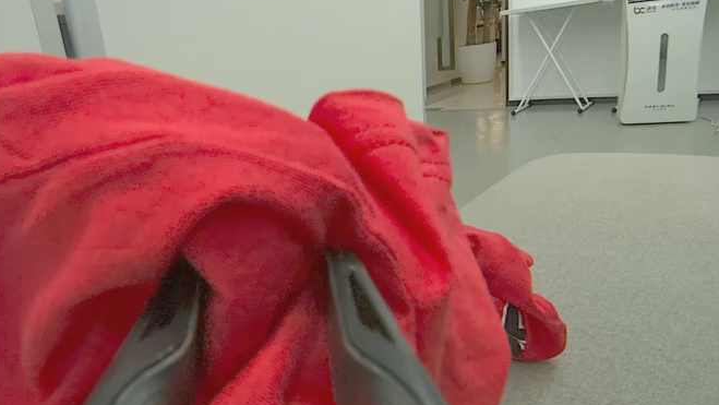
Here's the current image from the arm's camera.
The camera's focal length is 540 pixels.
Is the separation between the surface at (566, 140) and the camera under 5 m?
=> yes
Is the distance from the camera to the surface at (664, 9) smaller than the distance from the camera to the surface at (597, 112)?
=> yes
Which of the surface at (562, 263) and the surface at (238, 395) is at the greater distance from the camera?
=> the surface at (562, 263)
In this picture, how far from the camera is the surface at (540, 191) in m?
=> 0.993 m
